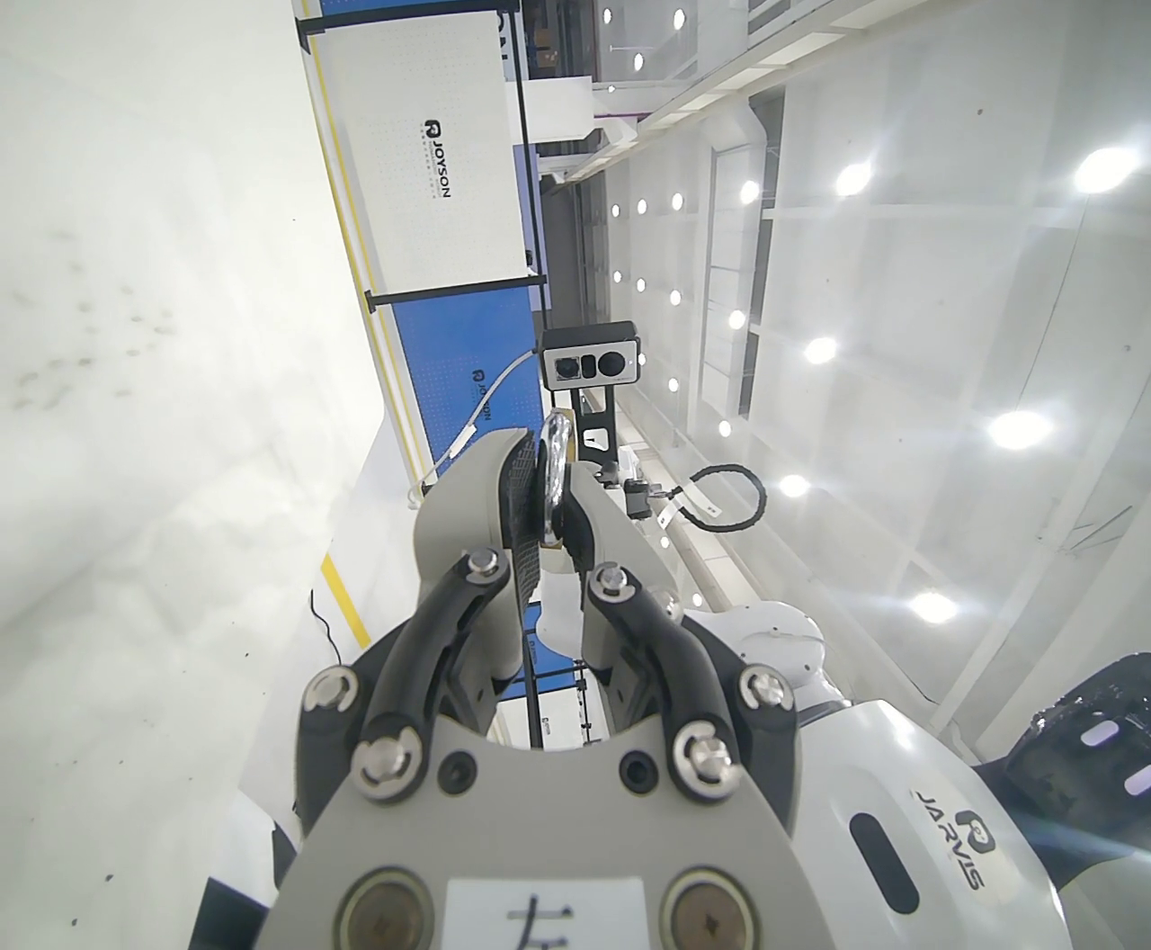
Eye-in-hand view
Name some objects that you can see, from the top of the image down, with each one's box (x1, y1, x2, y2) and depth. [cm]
1. white barrier panel: [311, 12, 528, 294]; 227.2 cm
2. white barrier panel: [505, 76, 594, 143]; 488.4 cm
3. ceiling light: [835, 162, 872, 196]; 367.3 cm
4. blue barrier panel: [393, 288, 543, 458]; 302.2 cm
5. black and silver camera: [540, 321, 640, 391]; 28.1 cm
6. ceiling light: [804, 337, 837, 364]; 441.1 cm
7. ceiling light: [988, 410, 1052, 450]; 296.9 cm
8. ceiling light: [780, 474, 810, 498]; 517.6 cm
9. ceiling light: [910, 591, 958, 624]; 382.5 cm

